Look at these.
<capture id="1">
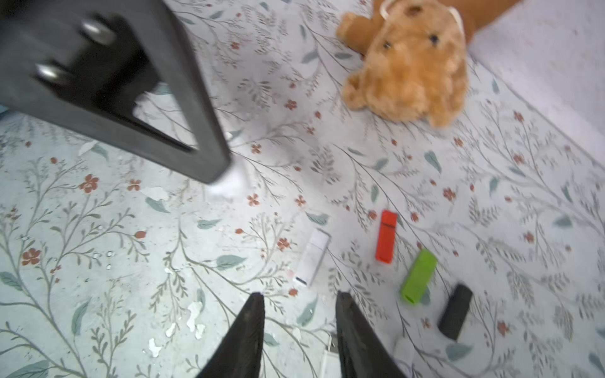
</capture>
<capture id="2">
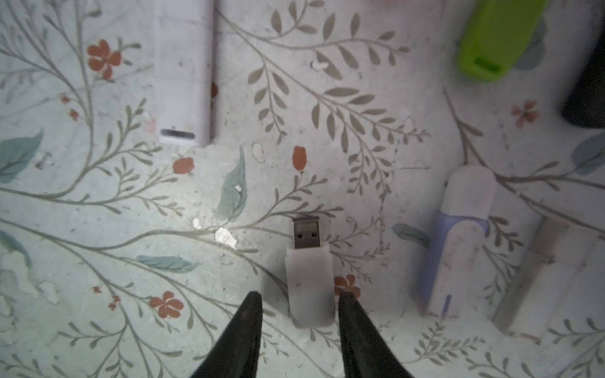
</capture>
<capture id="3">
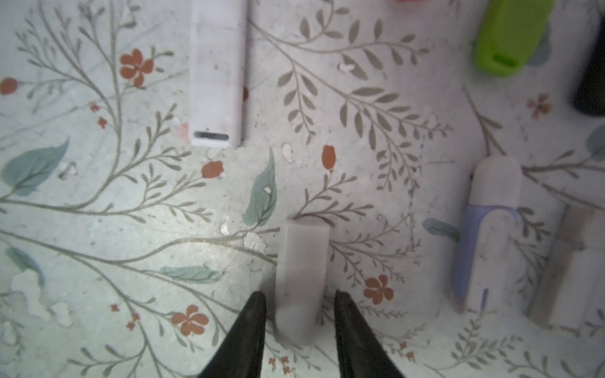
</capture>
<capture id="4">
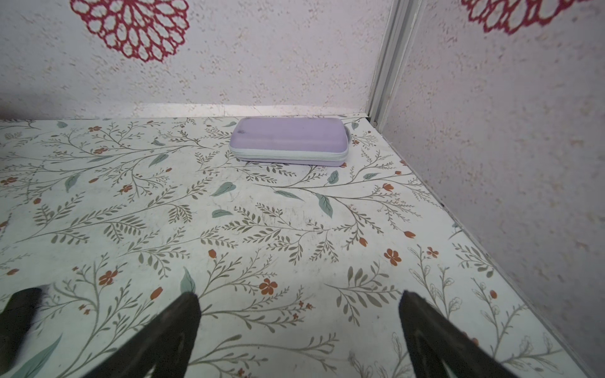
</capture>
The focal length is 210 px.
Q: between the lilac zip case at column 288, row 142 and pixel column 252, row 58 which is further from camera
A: Pixel column 252, row 58
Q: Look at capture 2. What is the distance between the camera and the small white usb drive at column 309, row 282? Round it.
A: 4 in
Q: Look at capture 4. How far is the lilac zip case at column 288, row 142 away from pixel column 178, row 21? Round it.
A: 11 in
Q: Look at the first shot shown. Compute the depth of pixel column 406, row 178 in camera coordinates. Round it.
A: 11 in
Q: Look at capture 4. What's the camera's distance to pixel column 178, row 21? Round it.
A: 14 in
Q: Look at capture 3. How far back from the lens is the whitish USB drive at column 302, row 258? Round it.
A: 4 in
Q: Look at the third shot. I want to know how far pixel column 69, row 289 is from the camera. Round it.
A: 4 in
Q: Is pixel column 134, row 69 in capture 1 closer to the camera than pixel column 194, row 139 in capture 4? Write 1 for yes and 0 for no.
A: 1
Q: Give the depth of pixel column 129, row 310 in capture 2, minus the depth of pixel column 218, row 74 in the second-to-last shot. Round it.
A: 1 in
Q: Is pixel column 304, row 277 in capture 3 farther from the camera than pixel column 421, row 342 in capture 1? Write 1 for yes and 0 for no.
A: 0
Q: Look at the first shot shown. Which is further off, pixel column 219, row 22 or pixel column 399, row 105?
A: Pixel column 219, row 22
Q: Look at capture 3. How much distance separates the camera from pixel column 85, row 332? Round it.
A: 4 in
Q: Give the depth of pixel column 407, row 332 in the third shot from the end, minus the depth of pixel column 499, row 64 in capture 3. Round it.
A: 1 in
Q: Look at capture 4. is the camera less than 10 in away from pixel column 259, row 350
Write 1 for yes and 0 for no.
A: 1
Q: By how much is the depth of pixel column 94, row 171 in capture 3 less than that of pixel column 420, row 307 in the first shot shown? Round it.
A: 5 in
